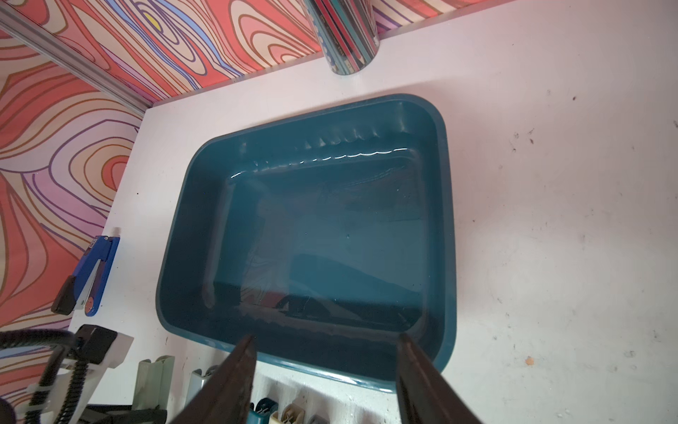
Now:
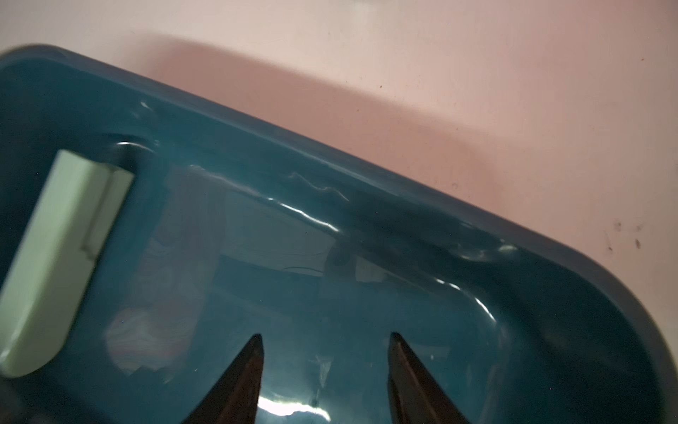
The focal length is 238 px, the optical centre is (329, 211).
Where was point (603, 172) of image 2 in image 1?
[499, 113]
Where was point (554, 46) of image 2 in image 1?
[457, 61]
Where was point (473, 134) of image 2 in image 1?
hidden
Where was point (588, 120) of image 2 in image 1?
[484, 90]
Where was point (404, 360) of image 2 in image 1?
on the gripper
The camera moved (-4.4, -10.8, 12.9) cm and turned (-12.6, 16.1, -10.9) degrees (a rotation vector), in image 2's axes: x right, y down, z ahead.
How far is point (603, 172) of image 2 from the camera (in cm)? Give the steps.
Match in image 1: (499, 113)
Lens distortion: small
Without the rotation = (499, 113) rotated by (12.6, -16.1, 10.9) degrees = (442, 94)
Shift in x = 442 - 603 = -161 px
Pixels from centre = 442 - 329 = 113 px
Depth = (focal length * move right - pixels from centre * move ahead) / shift = (238 * (-4.4) - 113 * 12.9) / (-161) = (-1047.2 - 1457.7) / (-161) = -2504.9 / (-161) = 15.6 cm
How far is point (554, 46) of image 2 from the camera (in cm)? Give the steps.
Match in image 1: (457, 61)
Lens distortion: small, but non-square pixels can throw off triangulation
Estimated depth: about 16.9 cm
